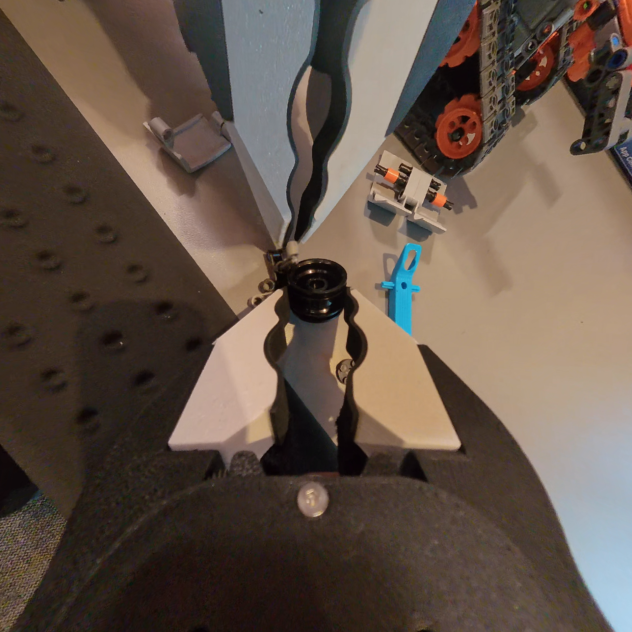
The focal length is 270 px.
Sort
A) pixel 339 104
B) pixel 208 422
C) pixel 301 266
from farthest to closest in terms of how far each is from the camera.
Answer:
1. pixel 301 266
2. pixel 339 104
3. pixel 208 422

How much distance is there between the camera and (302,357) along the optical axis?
156 millimetres

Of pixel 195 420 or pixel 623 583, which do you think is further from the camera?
pixel 623 583

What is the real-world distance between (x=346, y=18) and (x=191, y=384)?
0.383 feet

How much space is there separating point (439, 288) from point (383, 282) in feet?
0.167

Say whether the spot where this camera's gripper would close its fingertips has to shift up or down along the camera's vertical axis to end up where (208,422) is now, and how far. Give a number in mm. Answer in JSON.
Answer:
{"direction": "down", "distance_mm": 42}

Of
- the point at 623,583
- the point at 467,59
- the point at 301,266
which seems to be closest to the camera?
the point at 301,266

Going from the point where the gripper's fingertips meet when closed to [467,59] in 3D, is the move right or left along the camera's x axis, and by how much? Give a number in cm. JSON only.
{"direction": "right", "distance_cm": 9.5}

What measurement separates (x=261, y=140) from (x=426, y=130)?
0.162 metres

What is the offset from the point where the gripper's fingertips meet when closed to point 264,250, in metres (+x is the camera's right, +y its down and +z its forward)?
(-0.031, -0.024, 0.006)

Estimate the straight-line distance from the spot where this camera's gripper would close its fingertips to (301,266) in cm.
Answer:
1.8

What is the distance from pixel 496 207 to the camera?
0.218 meters

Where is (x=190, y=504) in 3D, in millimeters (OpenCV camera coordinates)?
(-23, 34, 49)

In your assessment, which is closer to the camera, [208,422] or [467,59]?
[208,422]

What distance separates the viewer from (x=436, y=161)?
7.98 inches

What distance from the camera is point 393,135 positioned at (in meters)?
0.198

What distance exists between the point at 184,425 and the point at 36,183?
0.428ft

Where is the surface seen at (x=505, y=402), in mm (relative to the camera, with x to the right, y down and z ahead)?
(137, 62, 192)

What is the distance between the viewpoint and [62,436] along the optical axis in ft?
0.341

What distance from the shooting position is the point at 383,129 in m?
0.105

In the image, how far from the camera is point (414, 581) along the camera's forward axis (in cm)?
4.0

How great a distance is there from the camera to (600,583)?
0.192 meters

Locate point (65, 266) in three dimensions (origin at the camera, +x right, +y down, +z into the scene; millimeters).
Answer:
(-106, -21, 113)

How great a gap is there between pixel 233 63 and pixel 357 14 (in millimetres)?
39

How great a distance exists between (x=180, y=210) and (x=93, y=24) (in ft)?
0.376

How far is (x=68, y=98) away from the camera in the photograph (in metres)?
0.129

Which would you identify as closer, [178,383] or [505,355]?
[178,383]
